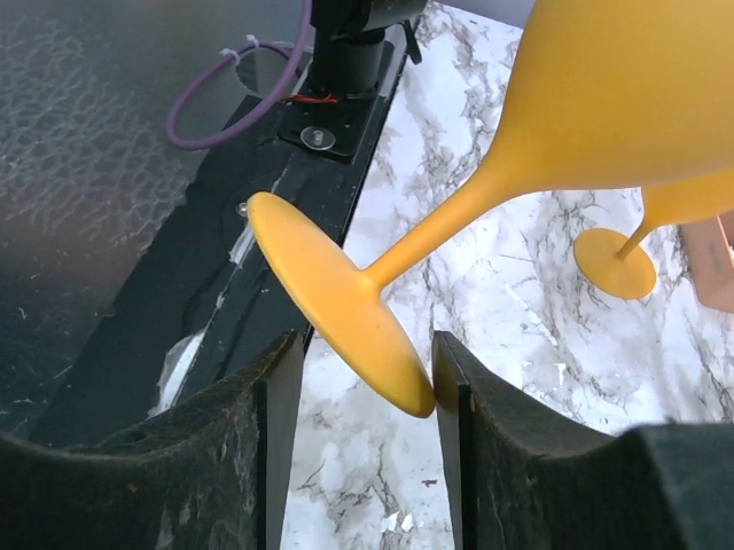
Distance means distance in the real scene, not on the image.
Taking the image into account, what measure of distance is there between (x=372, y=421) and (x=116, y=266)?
199 millimetres

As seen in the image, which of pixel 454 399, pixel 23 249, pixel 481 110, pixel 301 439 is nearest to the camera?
pixel 454 399

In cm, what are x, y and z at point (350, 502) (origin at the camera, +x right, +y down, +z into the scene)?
(-0.9, 12.8, 27.8)

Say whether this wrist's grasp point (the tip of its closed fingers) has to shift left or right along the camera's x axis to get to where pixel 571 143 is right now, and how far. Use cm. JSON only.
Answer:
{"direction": "right", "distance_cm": 4.5}

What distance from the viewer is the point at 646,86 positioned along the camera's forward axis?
0.314 feet

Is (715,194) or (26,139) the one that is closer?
(715,194)

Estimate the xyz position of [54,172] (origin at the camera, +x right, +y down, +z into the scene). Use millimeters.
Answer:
(-232, -76, 376)

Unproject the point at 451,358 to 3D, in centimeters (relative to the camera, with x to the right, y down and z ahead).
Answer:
(2.0, 1.9, 11.6)

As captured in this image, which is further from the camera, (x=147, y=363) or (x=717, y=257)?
(x=717, y=257)

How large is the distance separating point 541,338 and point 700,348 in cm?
13.7

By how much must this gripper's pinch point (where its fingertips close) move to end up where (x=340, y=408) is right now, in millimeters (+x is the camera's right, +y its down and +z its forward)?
(-17, 63, 160)

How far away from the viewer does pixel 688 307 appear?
40.5cm

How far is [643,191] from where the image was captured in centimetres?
35.0

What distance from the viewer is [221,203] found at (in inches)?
15.13

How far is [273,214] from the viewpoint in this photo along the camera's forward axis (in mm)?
124

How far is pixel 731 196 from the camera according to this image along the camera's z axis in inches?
12.15

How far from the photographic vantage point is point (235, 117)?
1.451 feet

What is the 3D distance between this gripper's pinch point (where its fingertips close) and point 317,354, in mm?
184

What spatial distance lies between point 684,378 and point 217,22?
546 mm

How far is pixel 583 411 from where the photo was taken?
1.093 feet

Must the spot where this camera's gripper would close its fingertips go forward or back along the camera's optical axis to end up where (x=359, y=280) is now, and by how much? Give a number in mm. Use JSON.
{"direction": "back", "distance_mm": 20}

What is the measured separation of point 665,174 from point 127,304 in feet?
1.020

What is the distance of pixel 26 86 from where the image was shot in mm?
423

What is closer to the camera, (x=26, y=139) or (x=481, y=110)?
(x=26, y=139)

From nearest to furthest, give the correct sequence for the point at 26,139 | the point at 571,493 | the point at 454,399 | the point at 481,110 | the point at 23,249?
the point at 571,493 → the point at 454,399 → the point at 23,249 → the point at 26,139 → the point at 481,110

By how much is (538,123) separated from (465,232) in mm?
303

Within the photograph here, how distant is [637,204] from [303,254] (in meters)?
0.452
